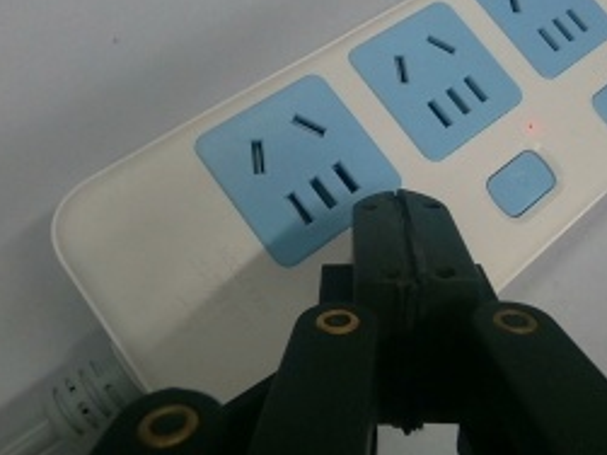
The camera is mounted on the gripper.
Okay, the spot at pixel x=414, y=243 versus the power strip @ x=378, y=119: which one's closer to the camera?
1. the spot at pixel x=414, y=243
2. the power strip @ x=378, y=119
1
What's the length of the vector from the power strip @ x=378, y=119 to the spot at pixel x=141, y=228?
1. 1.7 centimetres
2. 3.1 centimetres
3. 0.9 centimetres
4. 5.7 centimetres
4
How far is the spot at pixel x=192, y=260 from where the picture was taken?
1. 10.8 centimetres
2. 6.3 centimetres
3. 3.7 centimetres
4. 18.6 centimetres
1
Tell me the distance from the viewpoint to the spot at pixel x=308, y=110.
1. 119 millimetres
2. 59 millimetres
1
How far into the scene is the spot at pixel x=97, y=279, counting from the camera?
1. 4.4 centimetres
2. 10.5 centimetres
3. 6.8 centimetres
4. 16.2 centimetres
2
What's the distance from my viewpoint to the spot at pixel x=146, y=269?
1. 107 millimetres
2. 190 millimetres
1
